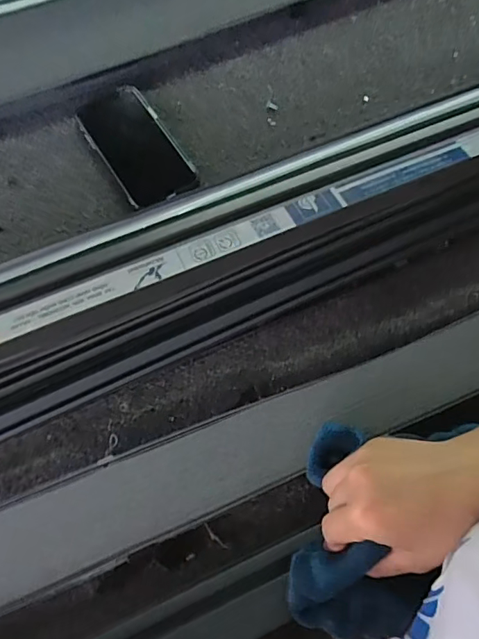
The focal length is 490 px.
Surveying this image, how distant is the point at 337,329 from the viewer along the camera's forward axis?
0.441 m

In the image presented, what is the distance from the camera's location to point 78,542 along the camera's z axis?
0.354 meters

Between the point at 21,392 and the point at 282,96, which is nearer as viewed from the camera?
the point at 21,392

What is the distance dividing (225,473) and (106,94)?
1.317ft

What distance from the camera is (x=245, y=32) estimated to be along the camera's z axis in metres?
0.557

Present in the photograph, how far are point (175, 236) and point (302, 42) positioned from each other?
324mm

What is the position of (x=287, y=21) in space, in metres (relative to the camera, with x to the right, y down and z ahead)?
(0.055, -0.340, 0.565)

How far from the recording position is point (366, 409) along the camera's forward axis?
1.302 ft

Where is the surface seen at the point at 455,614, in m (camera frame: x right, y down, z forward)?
(0.096, 0.132, 0.220)

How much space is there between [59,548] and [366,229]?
35.4 cm

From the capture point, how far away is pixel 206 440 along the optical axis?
0.380 metres

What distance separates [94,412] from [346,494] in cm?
21.5

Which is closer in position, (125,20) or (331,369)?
(331,369)

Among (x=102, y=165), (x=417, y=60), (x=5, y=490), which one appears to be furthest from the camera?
(x=417, y=60)

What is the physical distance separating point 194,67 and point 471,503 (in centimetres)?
51.0

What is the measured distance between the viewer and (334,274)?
0.433m

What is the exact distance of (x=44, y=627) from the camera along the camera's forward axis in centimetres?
35.5

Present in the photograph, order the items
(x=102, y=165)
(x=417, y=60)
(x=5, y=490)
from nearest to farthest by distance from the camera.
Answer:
1. (x=5, y=490)
2. (x=102, y=165)
3. (x=417, y=60)

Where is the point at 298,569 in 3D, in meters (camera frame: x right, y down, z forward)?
(0.040, 0.168, 0.332)

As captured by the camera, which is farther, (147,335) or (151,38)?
(151,38)

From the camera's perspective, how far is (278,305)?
429 millimetres

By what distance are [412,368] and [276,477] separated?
144 mm

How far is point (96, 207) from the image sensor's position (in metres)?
0.480
